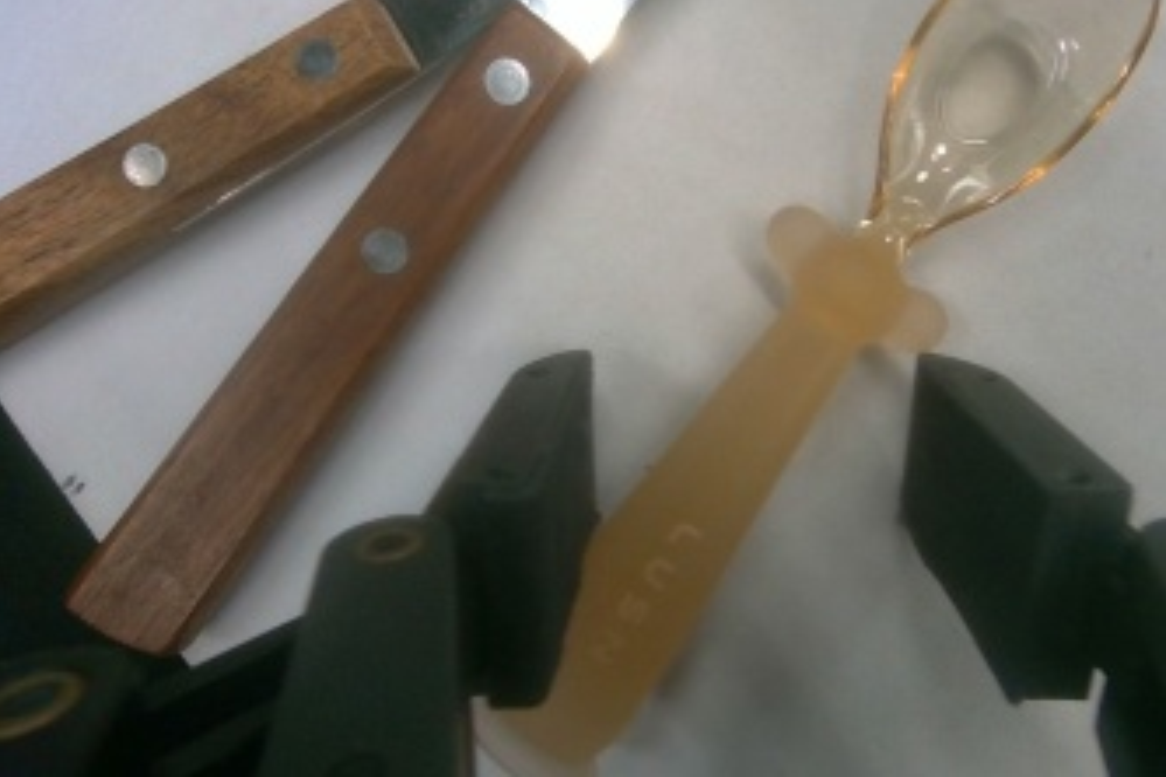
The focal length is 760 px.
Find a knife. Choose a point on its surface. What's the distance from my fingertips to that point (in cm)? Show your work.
Where the fingertips would meet: at (741, 401), depth ≈ 11.2 cm
Knife: at (159, 572), depth ≈ 9.7 cm
Forward = object depth - fingertip depth = 9.7 - 11.2 = -1.5 cm
Right of the fingertips ≈ -7.6 cm
Down from the fingertips ≈ 2.1 cm
Distance = √(forward² + right² + down²) = √((-1.5)² + (-7.6)² + 2.1²) = 8.0 cm
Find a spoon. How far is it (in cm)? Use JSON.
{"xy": [1031, 36], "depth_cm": 11.2}
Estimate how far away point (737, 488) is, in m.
0.095
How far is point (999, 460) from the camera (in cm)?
7.2
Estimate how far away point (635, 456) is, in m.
0.109
